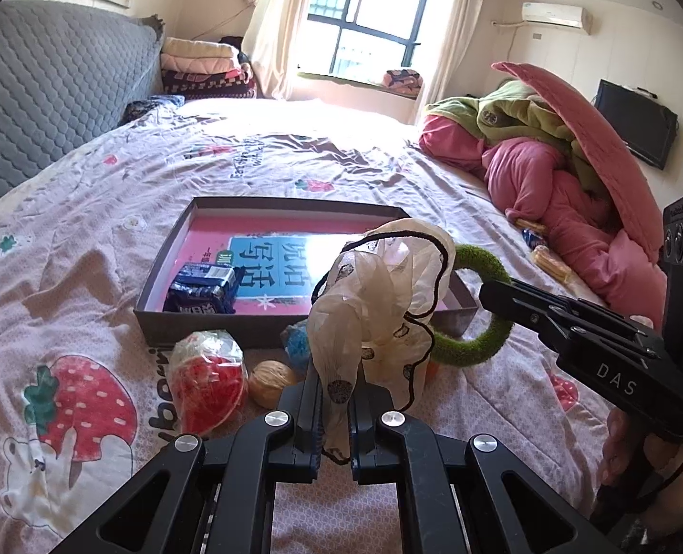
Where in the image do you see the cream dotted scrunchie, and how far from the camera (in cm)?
(380,302), 10.5 cm

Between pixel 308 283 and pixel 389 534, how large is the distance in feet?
0.77

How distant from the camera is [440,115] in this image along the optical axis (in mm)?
960

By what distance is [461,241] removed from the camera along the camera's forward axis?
0.47 meters

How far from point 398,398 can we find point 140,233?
35.0cm

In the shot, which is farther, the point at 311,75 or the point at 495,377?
the point at 311,75

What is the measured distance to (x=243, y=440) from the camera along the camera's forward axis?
66mm

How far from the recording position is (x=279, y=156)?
0.61m

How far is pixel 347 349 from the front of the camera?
0.09 m

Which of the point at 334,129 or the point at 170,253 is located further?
the point at 334,129

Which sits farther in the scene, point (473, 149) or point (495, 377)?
point (473, 149)

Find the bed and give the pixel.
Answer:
(80,225)

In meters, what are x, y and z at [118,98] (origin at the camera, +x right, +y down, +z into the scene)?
(-0.916, -0.749, 0.780)

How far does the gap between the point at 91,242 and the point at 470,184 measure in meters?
0.91

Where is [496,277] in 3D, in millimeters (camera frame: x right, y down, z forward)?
(93, 0, 160)

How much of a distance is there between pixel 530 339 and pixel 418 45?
384.0 cm

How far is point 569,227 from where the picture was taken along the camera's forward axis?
0.52 meters

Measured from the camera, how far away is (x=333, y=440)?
0.11 meters

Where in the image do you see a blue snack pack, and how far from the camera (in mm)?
(202,287), 221 mm

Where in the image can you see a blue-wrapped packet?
[296,338]

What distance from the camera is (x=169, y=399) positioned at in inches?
6.55
